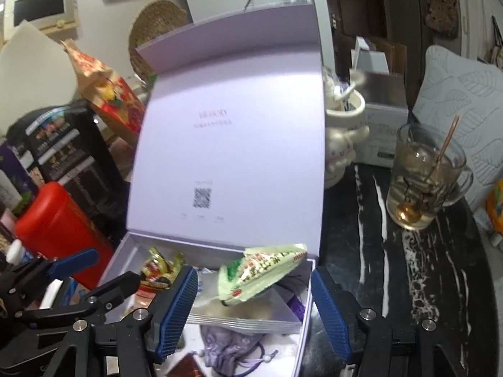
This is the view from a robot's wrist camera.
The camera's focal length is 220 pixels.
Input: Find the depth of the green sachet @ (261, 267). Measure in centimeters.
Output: 16.3 centimeters
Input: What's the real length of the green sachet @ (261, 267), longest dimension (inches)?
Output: 2.8 inches
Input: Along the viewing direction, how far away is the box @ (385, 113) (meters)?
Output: 0.246 meters
